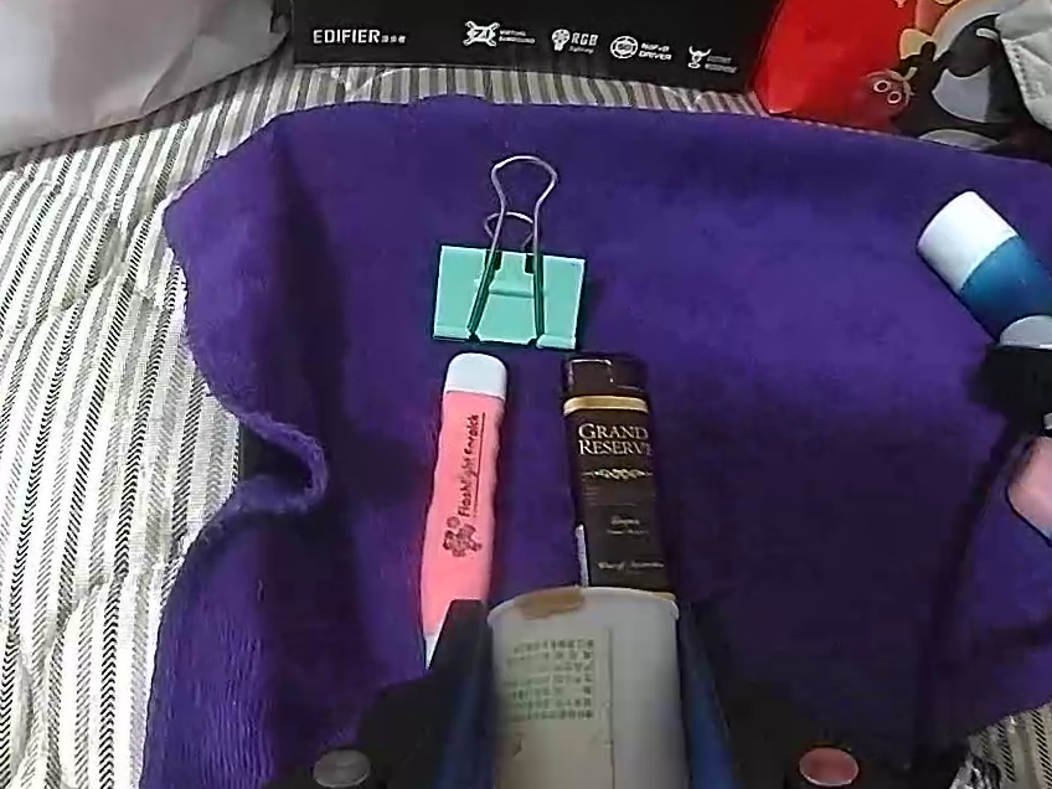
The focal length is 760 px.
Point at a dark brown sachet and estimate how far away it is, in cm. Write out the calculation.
Pixel: (619, 475)
Endpoints: (571, 482), (655, 471)
Apparent size = √((655 − 571)² + (482 − 471)²) = 85 px
True size ≈ 2.2 cm
Depth = focal length × true size / apparent size = 760 × 2.2 / 85 = 19.7 cm
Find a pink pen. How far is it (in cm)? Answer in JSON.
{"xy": [460, 488], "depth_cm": 17.9}
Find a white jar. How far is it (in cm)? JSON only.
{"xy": [584, 701], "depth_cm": 9.7}
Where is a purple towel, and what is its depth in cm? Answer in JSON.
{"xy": [768, 314], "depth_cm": 24.8}
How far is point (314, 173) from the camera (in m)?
0.214
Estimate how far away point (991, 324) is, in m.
0.261
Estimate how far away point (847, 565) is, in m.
0.202
